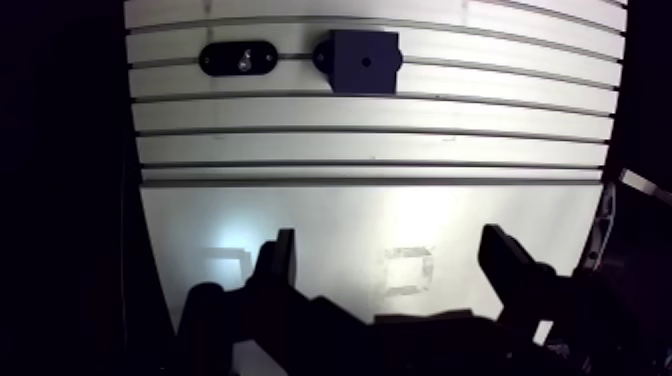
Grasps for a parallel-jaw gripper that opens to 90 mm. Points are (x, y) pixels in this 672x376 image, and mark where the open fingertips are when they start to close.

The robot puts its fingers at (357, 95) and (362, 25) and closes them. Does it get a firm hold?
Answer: Yes

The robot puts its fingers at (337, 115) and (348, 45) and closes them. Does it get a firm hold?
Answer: No

